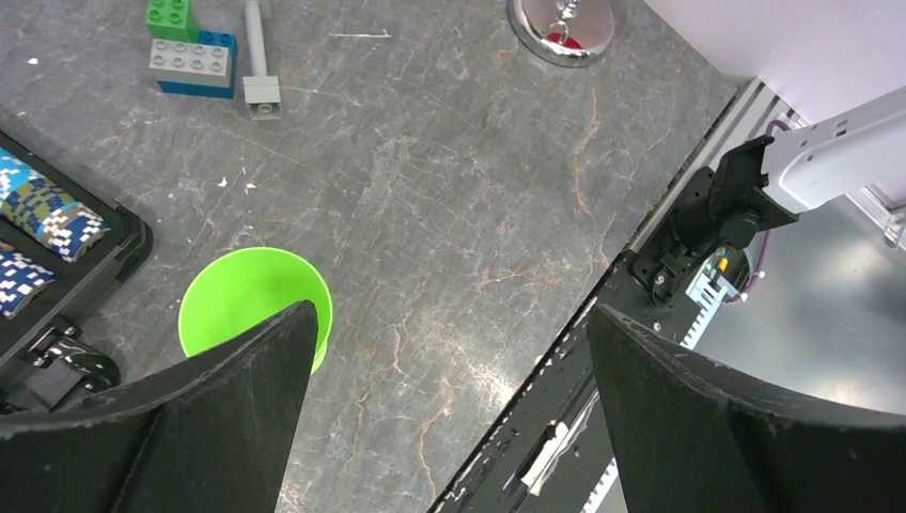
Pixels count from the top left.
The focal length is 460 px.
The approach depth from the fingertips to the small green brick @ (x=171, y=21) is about 0.35 metres.
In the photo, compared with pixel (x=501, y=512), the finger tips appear higher.
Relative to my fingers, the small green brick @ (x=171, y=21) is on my left.
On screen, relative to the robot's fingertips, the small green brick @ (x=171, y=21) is higher.
